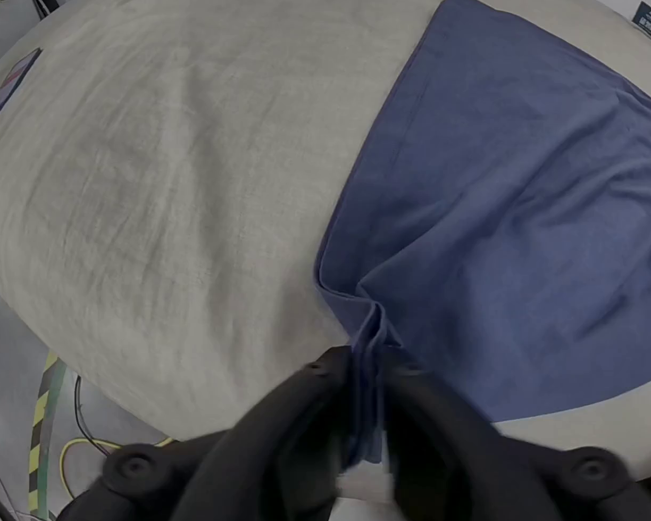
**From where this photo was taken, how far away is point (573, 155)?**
About 18.1 centimetres

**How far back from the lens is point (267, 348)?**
About 14.3 centimetres

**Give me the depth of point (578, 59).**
About 23.1 centimetres

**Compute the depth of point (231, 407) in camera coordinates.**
About 13.5 centimetres

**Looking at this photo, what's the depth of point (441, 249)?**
About 15.9 centimetres

